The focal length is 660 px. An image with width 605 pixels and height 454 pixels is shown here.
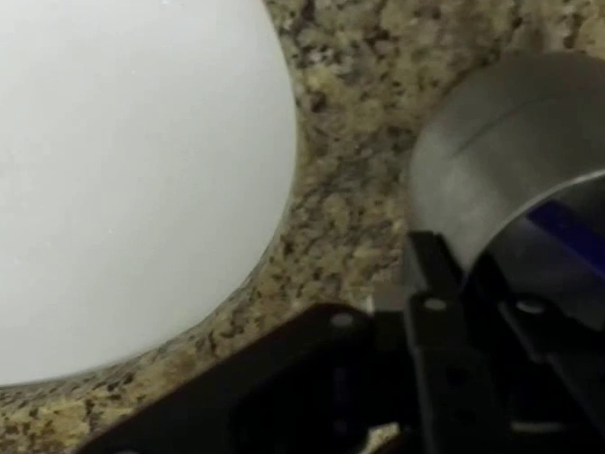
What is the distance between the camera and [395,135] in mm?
286

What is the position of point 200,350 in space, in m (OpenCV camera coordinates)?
(-0.053, 0.064, 0.349)

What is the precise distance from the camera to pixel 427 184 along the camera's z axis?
0.185 metres

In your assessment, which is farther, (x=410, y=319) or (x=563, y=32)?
(x=563, y=32)

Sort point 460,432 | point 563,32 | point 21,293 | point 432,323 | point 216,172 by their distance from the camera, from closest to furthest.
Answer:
point 460,432
point 432,323
point 563,32
point 216,172
point 21,293

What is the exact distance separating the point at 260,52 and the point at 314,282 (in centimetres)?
11.7

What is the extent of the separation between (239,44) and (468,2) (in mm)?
94

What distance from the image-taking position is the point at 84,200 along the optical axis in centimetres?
31.9

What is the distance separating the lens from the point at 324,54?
26.4 centimetres

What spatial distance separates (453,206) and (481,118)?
0.094ft

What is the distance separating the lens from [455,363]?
101mm

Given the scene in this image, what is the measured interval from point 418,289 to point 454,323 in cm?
2.2

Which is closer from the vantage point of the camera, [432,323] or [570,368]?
[570,368]

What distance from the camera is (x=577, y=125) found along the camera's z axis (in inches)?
6.05

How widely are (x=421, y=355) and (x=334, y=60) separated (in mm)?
185

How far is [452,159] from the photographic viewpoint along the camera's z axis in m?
0.175

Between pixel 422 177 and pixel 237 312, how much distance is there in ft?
0.564

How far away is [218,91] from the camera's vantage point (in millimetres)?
286

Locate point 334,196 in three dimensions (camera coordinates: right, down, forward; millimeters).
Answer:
(15, -14, 302)

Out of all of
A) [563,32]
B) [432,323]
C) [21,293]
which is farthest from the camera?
[21,293]

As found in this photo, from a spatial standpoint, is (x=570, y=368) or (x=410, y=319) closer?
(x=570, y=368)

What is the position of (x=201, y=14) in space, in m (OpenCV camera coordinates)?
(-0.041, -0.086, 0.267)

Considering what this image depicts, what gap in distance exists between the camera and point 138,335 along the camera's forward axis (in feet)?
1.179
